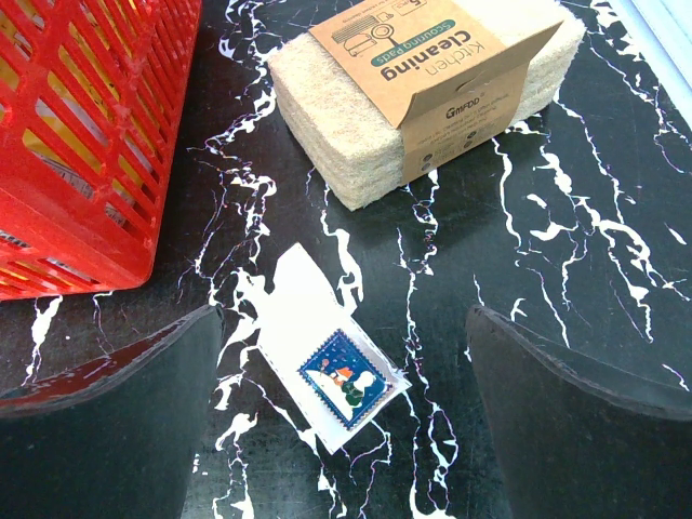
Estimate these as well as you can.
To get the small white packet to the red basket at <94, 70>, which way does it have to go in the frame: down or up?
up
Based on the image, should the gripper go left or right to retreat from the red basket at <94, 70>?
right
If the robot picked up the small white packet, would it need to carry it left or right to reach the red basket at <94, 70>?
left
